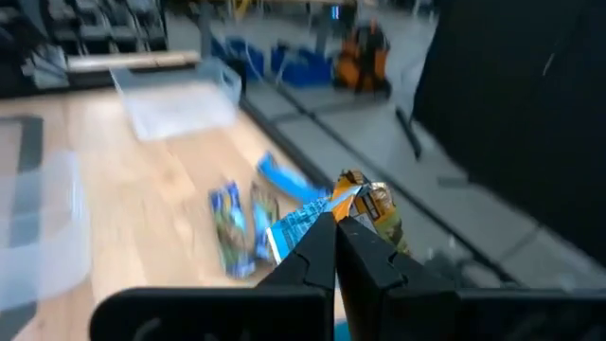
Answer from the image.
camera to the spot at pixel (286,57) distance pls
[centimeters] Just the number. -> 280.9
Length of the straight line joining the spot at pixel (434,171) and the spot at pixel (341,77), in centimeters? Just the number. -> 130.4
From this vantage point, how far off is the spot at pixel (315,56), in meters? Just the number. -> 2.909
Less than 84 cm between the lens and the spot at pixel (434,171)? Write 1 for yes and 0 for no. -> 0
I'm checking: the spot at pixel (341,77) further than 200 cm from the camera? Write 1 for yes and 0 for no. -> 1
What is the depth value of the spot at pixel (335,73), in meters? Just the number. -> 2.895
